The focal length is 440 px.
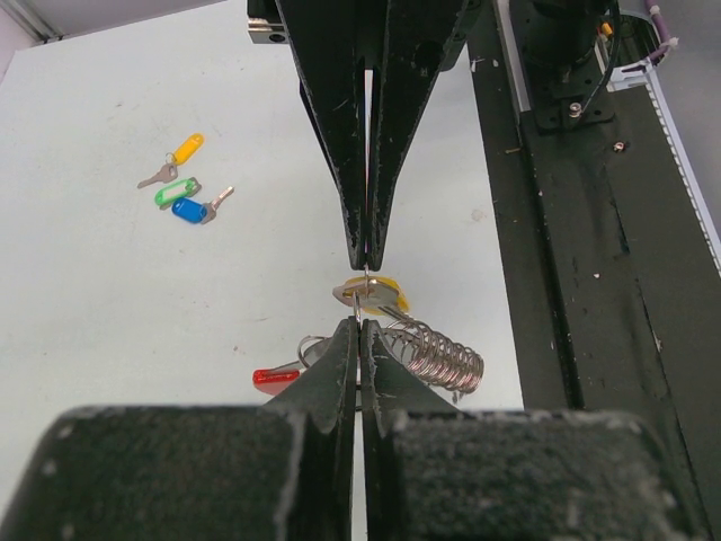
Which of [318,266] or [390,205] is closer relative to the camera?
[390,205]

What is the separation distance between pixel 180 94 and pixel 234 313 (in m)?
0.34

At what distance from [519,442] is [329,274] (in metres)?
0.39

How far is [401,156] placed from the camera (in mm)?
137

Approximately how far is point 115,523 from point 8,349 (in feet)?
1.90

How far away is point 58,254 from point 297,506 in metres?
0.60

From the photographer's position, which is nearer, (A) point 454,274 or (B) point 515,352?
(B) point 515,352

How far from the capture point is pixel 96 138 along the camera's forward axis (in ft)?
1.92

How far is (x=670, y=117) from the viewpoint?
40.4cm

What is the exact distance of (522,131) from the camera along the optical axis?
0.44m

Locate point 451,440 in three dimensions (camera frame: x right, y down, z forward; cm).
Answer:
(0.7, 1.3, 3.3)

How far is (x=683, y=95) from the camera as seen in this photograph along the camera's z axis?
41.2cm

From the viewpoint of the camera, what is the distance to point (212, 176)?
1.665 ft

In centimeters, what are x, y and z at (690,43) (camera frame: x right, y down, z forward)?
(32.2, -22.8, 43.2)

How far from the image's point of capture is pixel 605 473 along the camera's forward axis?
0.03 meters

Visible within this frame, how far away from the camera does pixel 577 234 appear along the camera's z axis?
1.245ft

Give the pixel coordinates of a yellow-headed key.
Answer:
(383, 295)

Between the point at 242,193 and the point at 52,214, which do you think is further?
the point at 52,214
